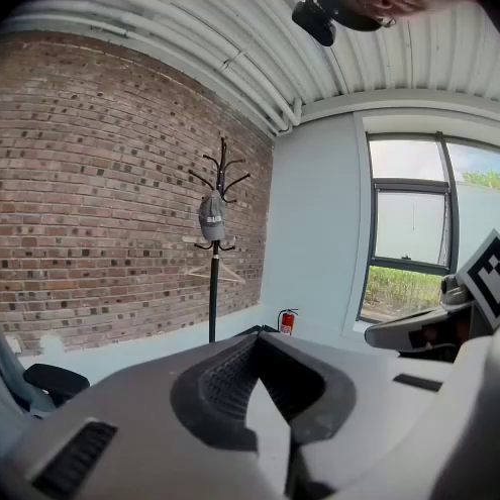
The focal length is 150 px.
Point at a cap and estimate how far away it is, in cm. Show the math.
Position in the image: (211, 216)
Edges: (208, 194), (213, 241)
Span in pixels = sqrt((213 - 208)^2 + (241 - 194)^2) = 47 px
Actual span ≈ 25.7 cm
Distance = focal length * actual span / span in pixels = 150 * 25.7 / 47 = 82.0 cm
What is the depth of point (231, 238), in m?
1.50
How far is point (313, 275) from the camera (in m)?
1.58
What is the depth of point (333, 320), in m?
1.43
